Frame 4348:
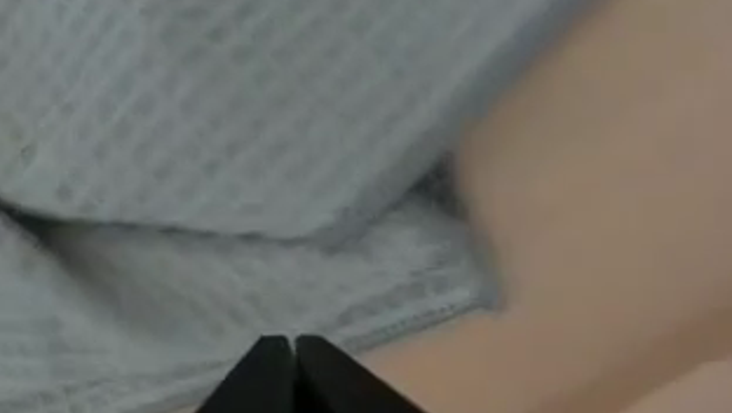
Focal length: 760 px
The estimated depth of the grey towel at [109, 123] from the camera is 0.17 meters.
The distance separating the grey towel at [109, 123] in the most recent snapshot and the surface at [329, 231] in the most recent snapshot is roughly 0.06 meters.
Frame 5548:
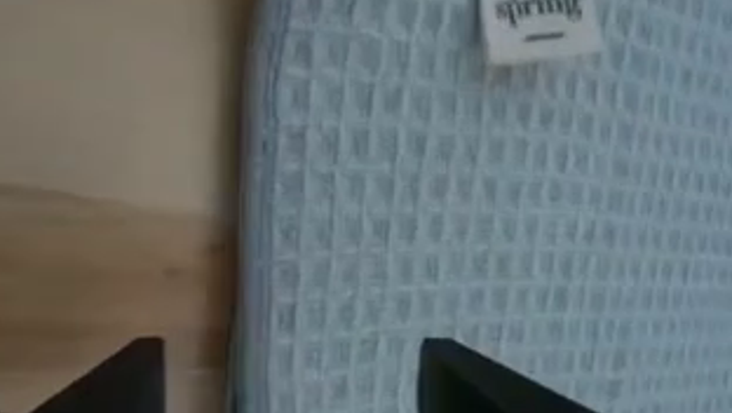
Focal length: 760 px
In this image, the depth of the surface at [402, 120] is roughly 0.15 meters.
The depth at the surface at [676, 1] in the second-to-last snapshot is 0.19 meters.
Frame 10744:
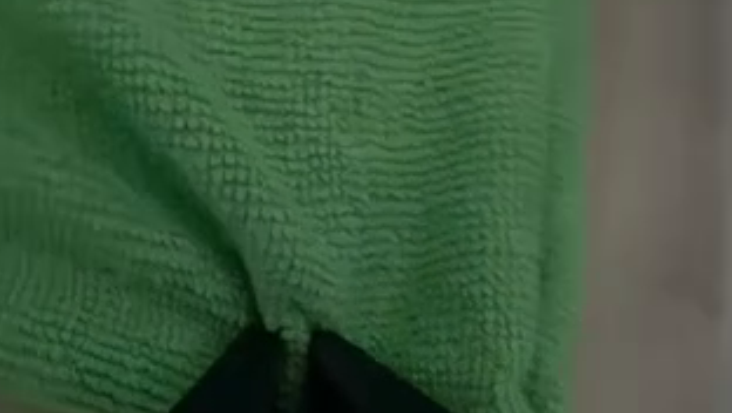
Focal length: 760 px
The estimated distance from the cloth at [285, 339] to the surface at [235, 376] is 0.02 meters.
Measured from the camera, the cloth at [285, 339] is 0.10 meters away.
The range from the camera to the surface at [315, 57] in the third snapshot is 0.12 meters.
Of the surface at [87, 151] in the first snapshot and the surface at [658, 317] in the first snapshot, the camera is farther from the surface at [658, 317] in the first snapshot.
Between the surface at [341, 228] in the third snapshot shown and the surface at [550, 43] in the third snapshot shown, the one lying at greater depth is the surface at [550, 43] in the third snapshot shown.
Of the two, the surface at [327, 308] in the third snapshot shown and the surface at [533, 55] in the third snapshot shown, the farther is the surface at [533, 55] in the third snapshot shown.
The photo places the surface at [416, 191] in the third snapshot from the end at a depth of 0.18 meters.
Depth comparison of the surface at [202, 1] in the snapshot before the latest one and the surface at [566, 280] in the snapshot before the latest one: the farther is the surface at [566, 280] in the snapshot before the latest one.
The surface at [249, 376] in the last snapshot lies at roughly 0.09 meters from the camera.
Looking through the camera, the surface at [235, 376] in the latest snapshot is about 0.09 meters away.
